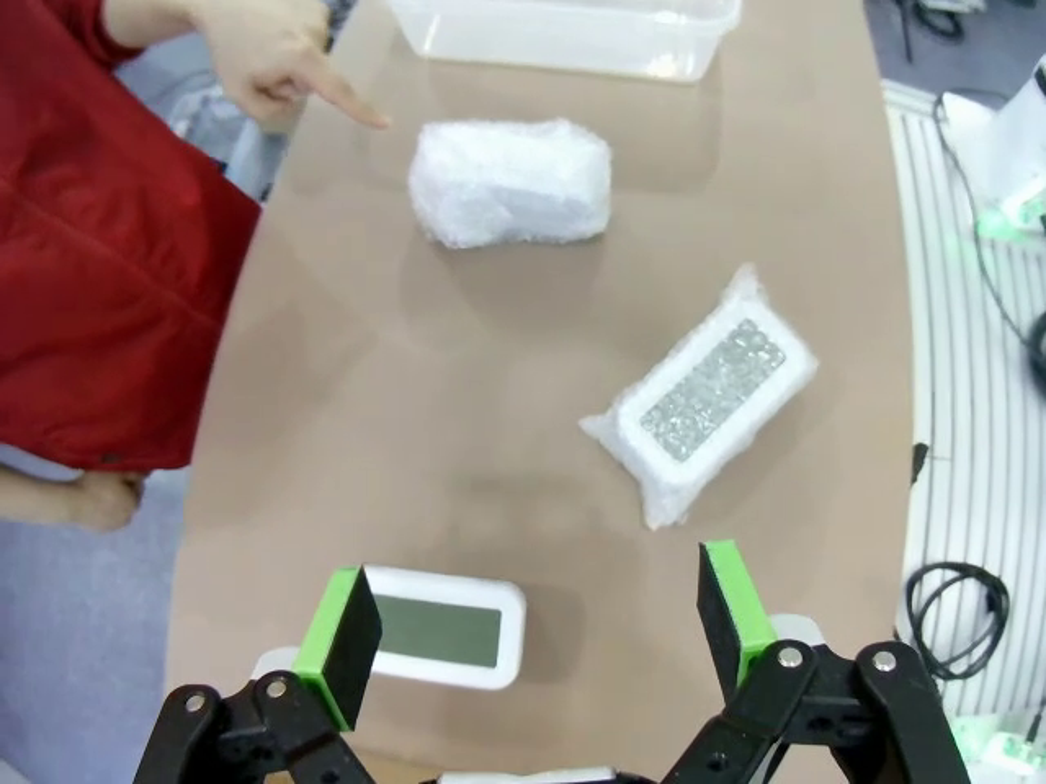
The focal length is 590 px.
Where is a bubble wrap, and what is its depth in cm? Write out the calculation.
Location: (492, 183)
Edge pixels: (409, 185), (610, 182)
Size in pixels = √((610 − 409)² + (185 − 182)²) = 201 px
Physical size ≈ 14.9 cm
Distance = focal length × physical size / size in pixels = 590 × 14.9 / 201 = 43.7 cm
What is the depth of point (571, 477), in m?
0.432
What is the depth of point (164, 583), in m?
1.359
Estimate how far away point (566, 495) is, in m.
0.429
